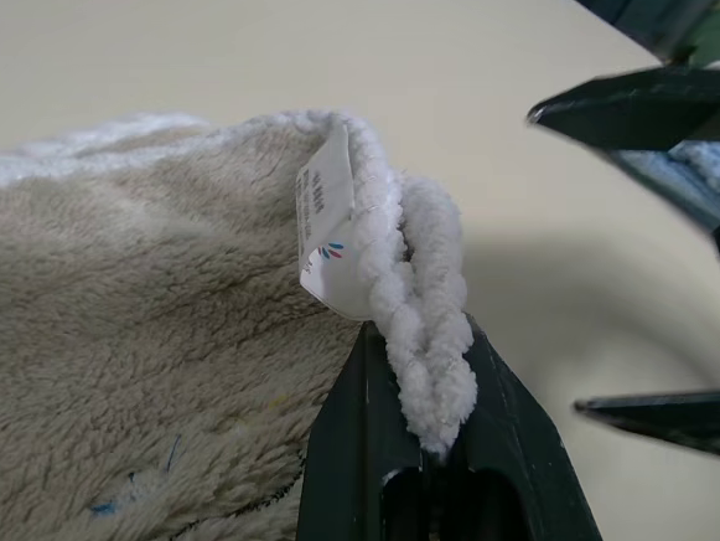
[request] If I'm looking through this camera, how far away is point (182, 448)? Measure in cm. Format: JSON
[reply] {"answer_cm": 8.8}
[request] Which is closer: point (667, 6), point (333, 171)? Format: JSON
[reply] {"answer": "point (333, 171)"}
[request] what depth is point (379, 259) at
Measure in cm. Format: JSON
[reply] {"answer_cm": 7.8}
[request] depth of point (623, 103)
Measure in cm. Format: JSON
[reply] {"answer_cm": 13.5}
[request] farther from camera: point (342, 263) than point (642, 145)? Format: JSON
[reply] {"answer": false}
[request] From point (379, 259), how far is point (333, 171)? Measure in cm. Format: JSON
[reply] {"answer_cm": 3.0}
[request] Between point (623, 103) and point (642, 145), what's the distance? Measure in cm. Format: JSON
[reply] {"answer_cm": 2.0}
